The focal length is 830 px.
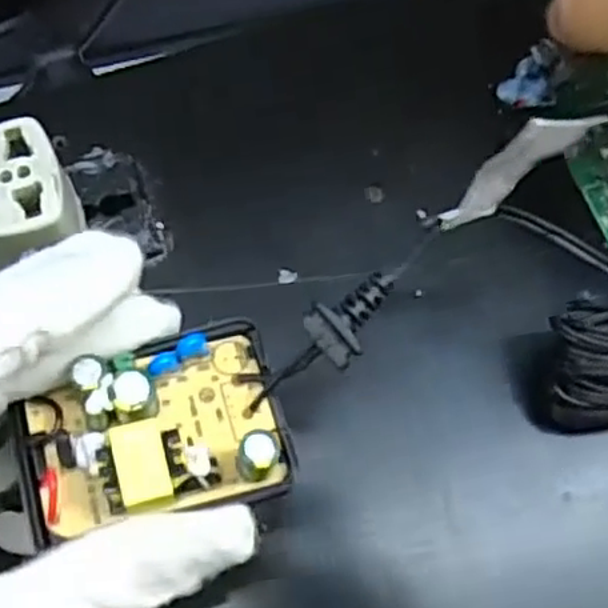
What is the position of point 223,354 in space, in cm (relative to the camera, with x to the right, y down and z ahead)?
(-1.8, 1.1, 18.7)

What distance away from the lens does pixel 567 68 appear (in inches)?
10.46

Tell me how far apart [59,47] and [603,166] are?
0.193 meters

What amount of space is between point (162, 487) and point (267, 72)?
0.282 metres

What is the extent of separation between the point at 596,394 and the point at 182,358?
11.7 cm

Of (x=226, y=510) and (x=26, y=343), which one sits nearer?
(x=26, y=343)

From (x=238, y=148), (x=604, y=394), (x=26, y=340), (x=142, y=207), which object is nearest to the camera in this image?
(x=26, y=340)

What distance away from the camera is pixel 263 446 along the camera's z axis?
0.165m

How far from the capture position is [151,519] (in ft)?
0.539

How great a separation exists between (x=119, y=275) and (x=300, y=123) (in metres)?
0.269

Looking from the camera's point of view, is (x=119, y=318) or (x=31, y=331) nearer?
(x=31, y=331)

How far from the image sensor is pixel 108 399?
167 mm

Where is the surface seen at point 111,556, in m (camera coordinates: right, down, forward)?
(-0.038, 0.049, 0.160)

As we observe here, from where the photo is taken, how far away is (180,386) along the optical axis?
18.3cm

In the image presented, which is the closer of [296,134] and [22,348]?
[22,348]

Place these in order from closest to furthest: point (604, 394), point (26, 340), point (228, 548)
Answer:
point (26, 340) < point (228, 548) < point (604, 394)

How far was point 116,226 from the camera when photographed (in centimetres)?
25.0

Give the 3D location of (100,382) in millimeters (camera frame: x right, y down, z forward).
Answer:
(-42, 16, 169)

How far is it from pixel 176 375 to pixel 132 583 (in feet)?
0.148

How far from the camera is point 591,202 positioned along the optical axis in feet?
0.862

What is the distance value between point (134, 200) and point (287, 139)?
6.68 inches

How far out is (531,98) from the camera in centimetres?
27.2

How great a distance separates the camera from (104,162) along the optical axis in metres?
0.259
